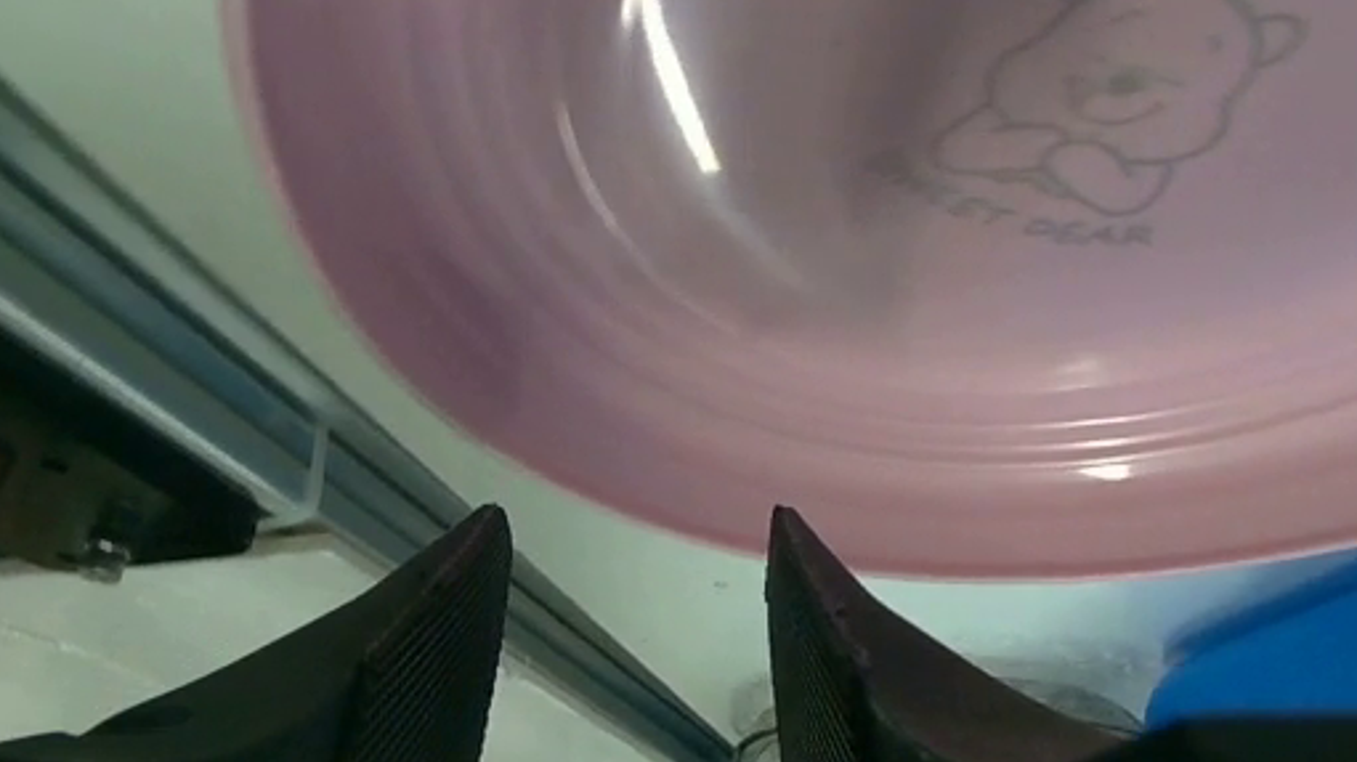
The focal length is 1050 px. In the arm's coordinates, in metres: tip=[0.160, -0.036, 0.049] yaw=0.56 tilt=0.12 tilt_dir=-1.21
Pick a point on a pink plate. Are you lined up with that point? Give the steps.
Pink plate: at (978, 157)
Where the gripper would land: (645, 297)
Offset right in the picture ~ 0.046 m
Offset up in the picture ~ 0.034 m
Picture right, in the arm's axes = (cos(yaw), sin(yaw)) = (cos(0.56), sin(0.56)) = (0.847, 0.531)
Picture up, in the arm's axes = (-sin(yaw), cos(yaw)) = (-0.531, 0.847)
Move = offset right * picture right + offset up * picture up = 0.046 * (0.847, 0.531) + 0.034 * (-0.531, 0.847) = (0.021, 0.053) m
Target = tip + move = (0.160, -0.036) + (0.021, 0.053) = (0.181, 0.017) m
Length of the move = sqrt(0.021**2 + 0.053**2) = 0.057 m
Lined up (within 0.02 m)? 0.057 >= 0.02, so no
